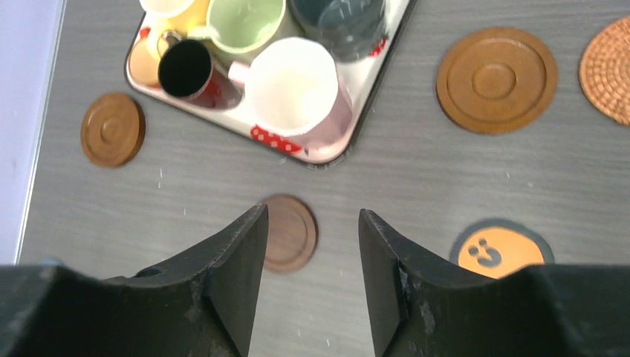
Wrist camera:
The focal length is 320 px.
* **the point at [538, 91] depth (from camera):** 311 millimeters
* **front-most of the point at [529, 213], the point at [142, 100]:** The point at [529, 213]
* **camera depth of the point at [178, 202]:** 425 millimeters
* **range to the point at [478, 19]:** 341 millimeters
* **spatial distance the point at [529, 213] to the point at [142, 100]:** 504 millimeters
